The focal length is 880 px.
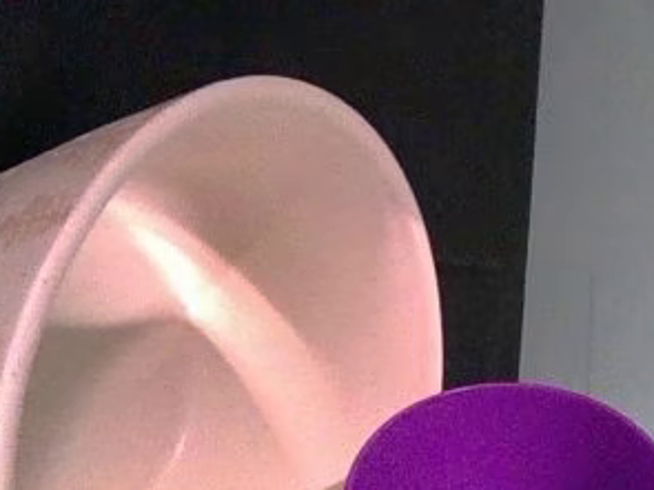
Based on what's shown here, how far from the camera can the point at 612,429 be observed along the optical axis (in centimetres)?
15.0

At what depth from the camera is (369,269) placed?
229 millimetres

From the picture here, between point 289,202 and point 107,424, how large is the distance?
7.0 centimetres

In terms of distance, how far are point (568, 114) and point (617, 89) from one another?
1.94 inches

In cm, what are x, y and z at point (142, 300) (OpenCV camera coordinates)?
(-4.6, 1.4, 23.1)

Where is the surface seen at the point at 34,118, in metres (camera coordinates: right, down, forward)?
(-0.070, -0.031, 0.221)

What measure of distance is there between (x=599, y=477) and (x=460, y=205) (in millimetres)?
265

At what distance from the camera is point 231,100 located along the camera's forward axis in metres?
0.16

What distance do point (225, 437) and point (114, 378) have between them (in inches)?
1.45

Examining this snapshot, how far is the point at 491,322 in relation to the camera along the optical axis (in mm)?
442

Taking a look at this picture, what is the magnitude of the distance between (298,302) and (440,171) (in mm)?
173

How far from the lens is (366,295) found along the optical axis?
23.2cm

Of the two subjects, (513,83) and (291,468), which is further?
(513,83)

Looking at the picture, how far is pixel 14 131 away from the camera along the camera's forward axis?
217 mm

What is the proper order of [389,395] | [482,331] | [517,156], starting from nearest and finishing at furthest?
[389,395] < [482,331] < [517,156]

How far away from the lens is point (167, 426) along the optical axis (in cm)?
24.1

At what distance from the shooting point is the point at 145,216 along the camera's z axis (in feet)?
0.73

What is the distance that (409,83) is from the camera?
0.37 meters

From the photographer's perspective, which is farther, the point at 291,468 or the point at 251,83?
the point at 291,468

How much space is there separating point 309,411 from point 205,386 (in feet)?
0.10

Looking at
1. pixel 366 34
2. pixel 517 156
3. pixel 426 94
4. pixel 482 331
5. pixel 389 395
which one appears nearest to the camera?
pixel 389 395

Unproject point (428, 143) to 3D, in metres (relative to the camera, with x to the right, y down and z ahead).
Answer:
(0.046, -0.045, 0.386)

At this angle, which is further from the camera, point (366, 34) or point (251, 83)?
point (366, 34)
